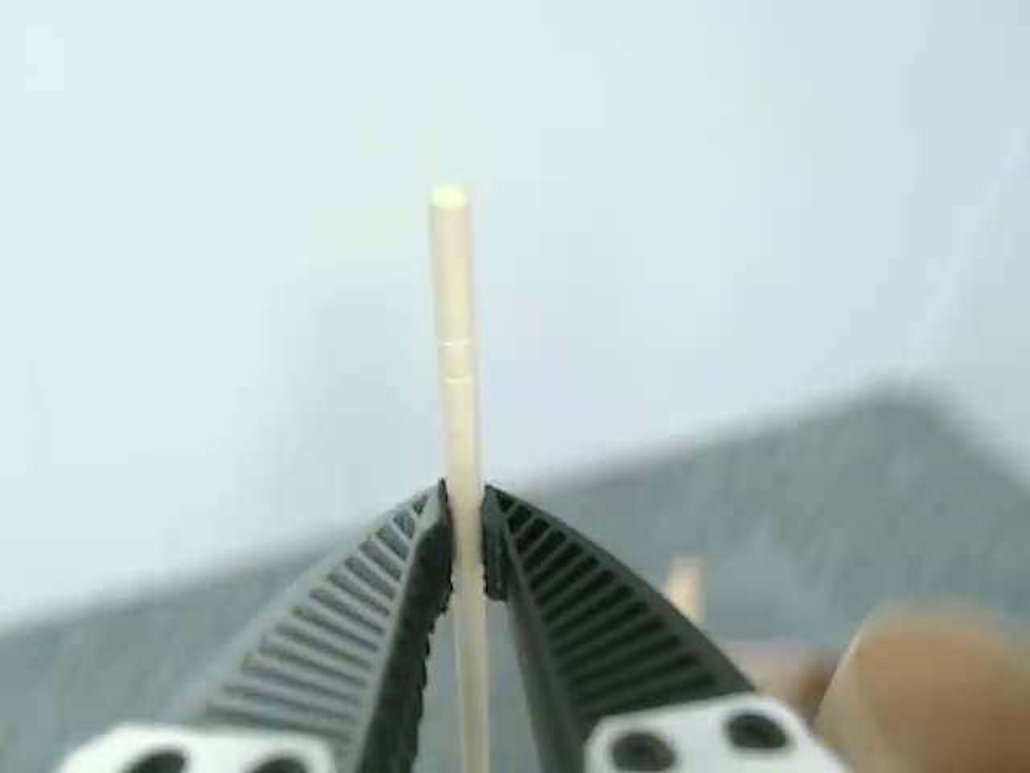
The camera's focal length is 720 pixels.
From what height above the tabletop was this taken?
387 millimetres
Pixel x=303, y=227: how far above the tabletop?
213 millimetres
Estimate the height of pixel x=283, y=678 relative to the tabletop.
306 millimetres
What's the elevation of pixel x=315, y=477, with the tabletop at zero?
42 millimetres
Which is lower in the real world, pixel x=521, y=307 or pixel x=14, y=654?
Pixel x=14, y=654
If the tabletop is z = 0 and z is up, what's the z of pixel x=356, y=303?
163 millimetres
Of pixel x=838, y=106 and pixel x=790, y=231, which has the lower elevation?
Pixel x=790, y=231
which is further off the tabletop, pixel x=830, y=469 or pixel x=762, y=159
Pixel x=762, y=159
